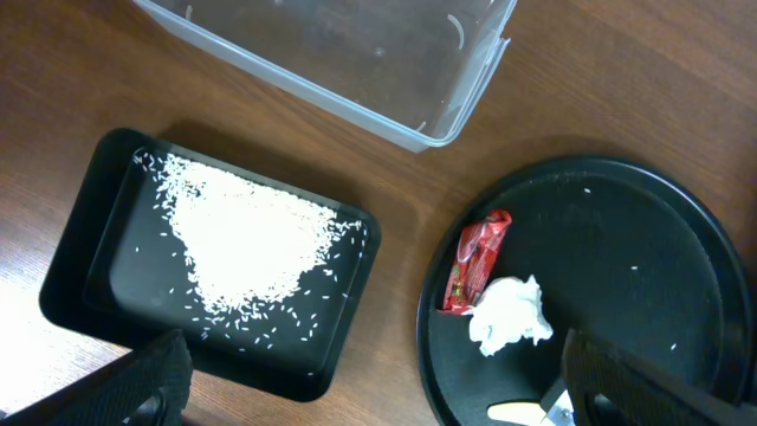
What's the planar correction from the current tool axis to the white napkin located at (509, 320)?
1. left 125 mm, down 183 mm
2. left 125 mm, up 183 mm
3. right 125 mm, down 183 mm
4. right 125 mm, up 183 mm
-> 3
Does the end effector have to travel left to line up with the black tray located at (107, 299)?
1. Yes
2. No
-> 1
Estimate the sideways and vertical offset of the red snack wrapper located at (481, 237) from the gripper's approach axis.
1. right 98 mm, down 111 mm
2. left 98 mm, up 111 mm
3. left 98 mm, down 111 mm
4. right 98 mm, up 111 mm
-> 1
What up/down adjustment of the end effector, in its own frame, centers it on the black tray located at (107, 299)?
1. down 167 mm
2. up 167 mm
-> 1
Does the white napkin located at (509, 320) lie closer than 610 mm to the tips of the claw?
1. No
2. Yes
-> 2
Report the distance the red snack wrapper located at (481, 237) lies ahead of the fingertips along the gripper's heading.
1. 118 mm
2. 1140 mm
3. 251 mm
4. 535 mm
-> 3
